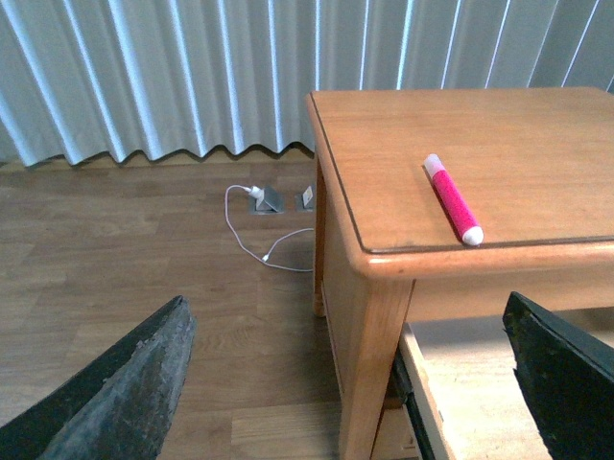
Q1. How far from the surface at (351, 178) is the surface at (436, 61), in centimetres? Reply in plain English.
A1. The segment joining the surface at (436, 61) and the surface at (351, 178) has a length of 118.7 centimetres.

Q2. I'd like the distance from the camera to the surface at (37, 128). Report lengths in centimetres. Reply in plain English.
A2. The z-distance from the camera to the surface at (37, 128) is 140.4 centimetres.

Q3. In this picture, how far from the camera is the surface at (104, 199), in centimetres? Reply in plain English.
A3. In this image, the depth of the surface at (104, 199) is roughly 131.9 centimetres.

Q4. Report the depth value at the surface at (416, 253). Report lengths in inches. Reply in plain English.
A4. The surface at (416, 253) has a depth from the camera of 11.3 inches.

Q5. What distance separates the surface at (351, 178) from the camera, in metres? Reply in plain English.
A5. The range from the camera to the surface at (351, 178) is 0.378 metres.

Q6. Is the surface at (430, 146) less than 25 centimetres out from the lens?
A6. no

